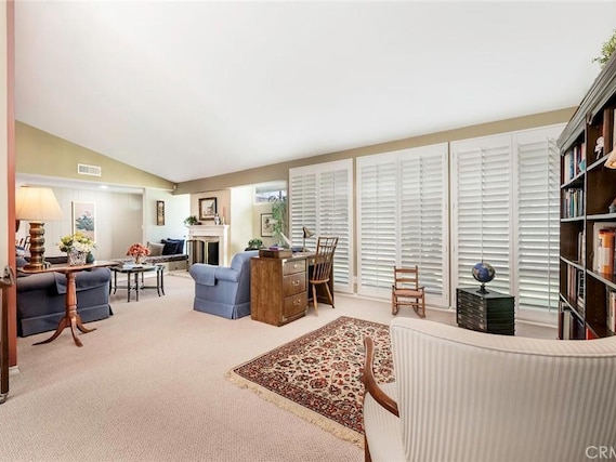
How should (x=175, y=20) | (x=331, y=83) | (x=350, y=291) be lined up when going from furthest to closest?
(x=350, y=291) → (x=331, y=83) → (x=175, y=20)

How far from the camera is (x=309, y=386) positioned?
2.24 meters

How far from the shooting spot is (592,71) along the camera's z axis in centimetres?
293

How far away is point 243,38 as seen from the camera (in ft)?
9.60

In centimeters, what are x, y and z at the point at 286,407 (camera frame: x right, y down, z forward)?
(-15, 119, 200)

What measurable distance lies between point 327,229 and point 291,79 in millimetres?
2613

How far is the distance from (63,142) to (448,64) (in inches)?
285

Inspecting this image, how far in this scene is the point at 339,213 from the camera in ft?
17.1

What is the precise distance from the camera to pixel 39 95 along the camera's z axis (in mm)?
4608

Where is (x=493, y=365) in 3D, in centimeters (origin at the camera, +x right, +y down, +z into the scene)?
(45, 33, 74)

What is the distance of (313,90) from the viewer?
365cm

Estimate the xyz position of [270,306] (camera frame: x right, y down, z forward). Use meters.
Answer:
(-0.47, 0.94, 3.68)

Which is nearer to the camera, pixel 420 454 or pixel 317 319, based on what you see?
pixel 420 454

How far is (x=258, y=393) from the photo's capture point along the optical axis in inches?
84.8

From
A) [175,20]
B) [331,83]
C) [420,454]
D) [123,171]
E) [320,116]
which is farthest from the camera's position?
[123,171]

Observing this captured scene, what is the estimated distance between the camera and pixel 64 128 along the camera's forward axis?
5.65 meters

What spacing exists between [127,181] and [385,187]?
620 cm

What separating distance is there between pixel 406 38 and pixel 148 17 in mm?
2437

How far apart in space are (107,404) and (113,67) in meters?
3.85

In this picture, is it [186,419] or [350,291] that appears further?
[350,291]

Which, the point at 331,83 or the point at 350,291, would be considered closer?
the point at 331,83

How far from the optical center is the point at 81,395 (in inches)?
82.3

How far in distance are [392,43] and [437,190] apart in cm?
220
